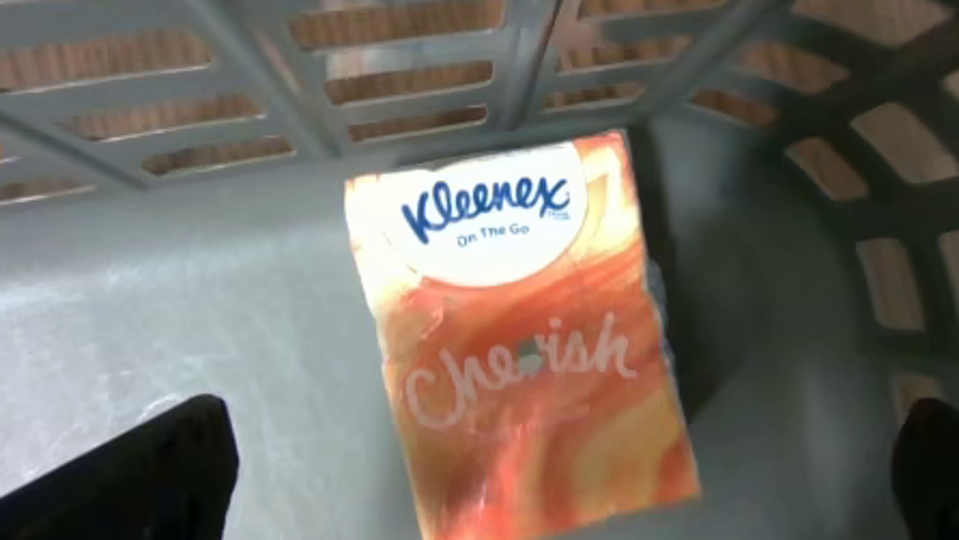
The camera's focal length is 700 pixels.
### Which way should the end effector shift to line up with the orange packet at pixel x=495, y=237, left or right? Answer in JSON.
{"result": "left"}

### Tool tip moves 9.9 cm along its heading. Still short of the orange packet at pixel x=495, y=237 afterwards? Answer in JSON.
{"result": false}

